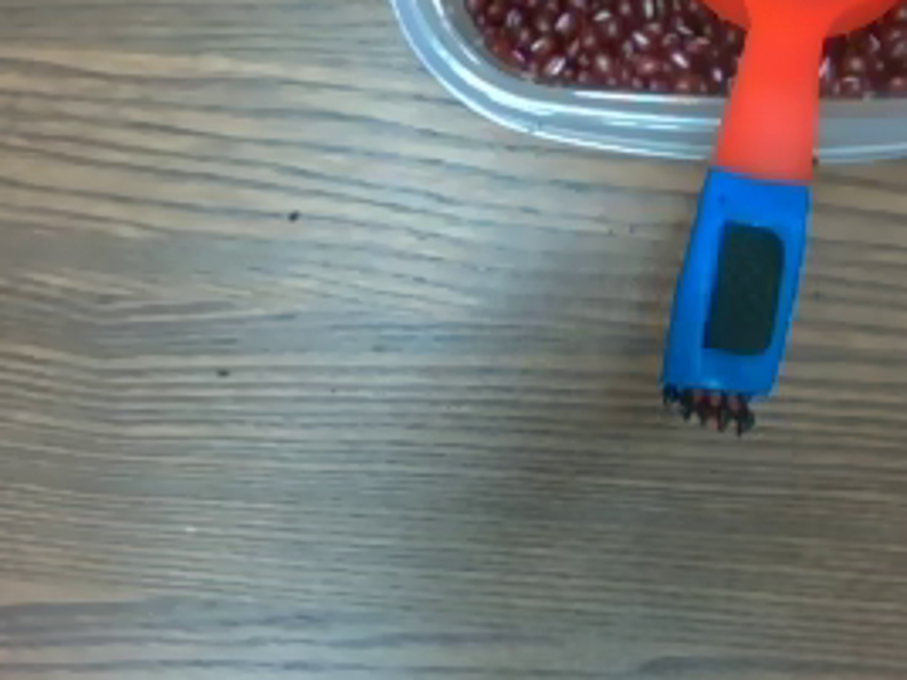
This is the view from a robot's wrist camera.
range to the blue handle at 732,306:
220 mm
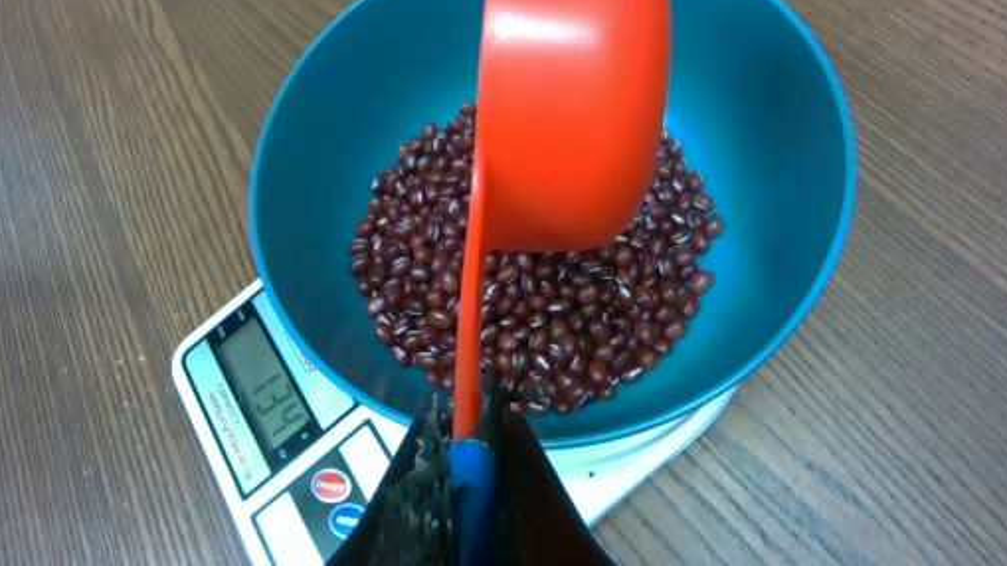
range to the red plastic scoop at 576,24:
97 mm
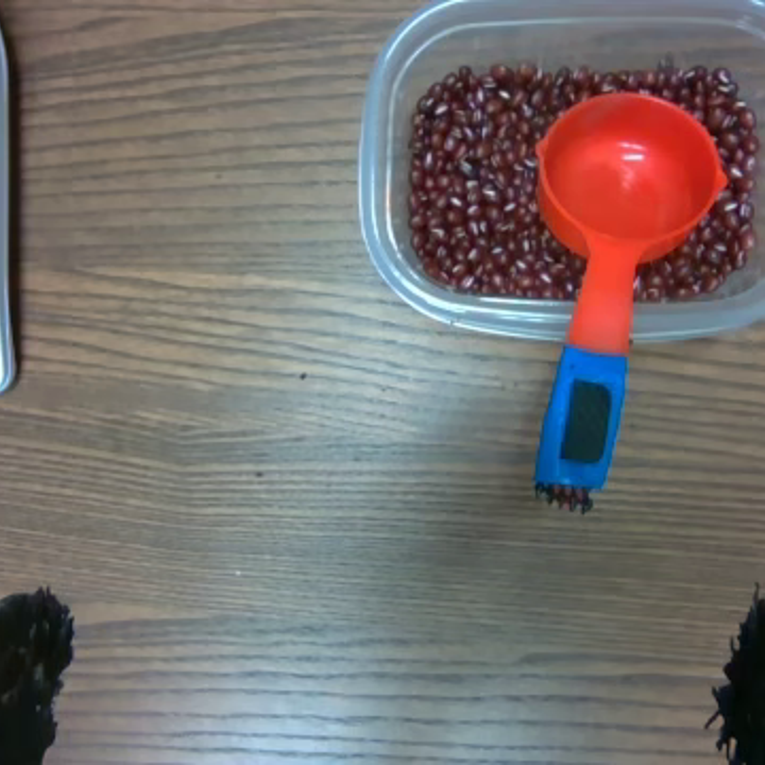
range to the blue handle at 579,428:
221 mm
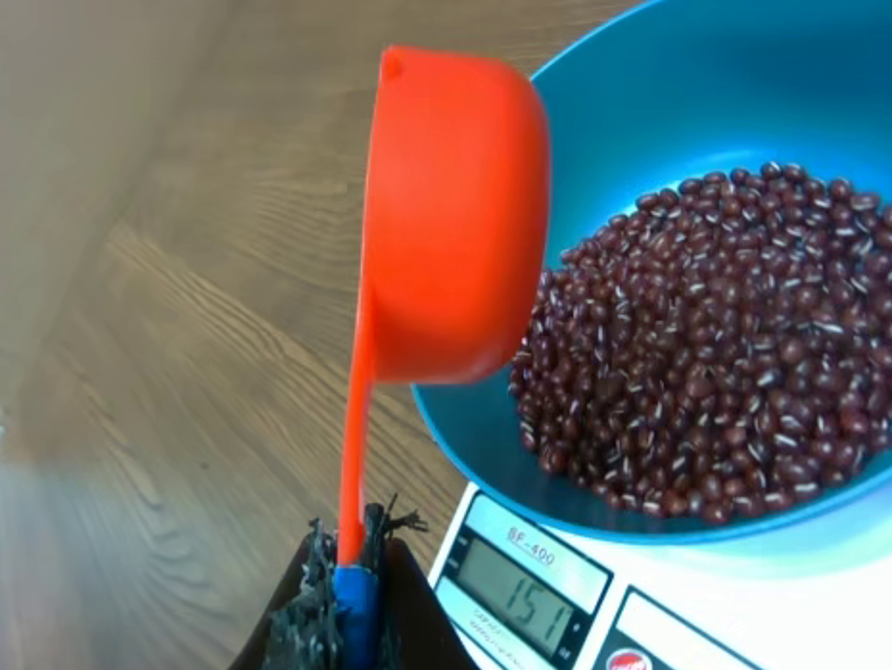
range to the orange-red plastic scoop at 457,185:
98 mm
